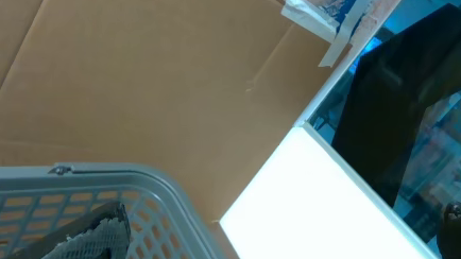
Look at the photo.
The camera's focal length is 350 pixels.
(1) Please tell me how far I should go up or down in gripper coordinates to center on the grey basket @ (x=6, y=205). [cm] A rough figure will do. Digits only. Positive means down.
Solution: 21
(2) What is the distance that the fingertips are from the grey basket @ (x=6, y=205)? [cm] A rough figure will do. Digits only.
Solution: 44
